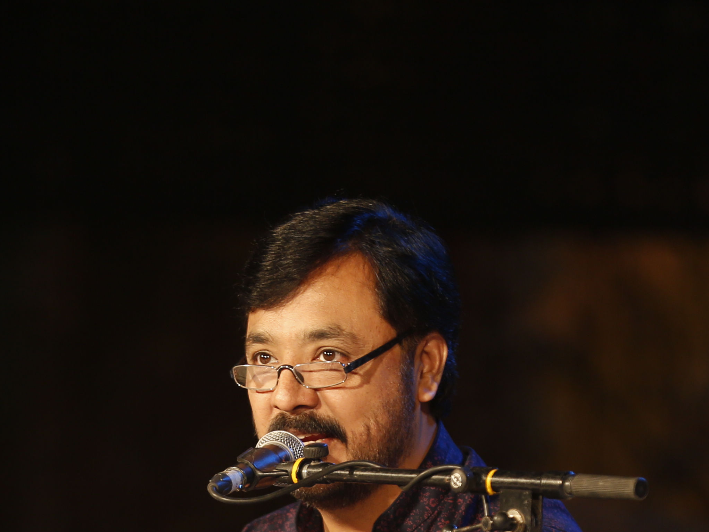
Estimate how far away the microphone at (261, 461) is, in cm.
566.4
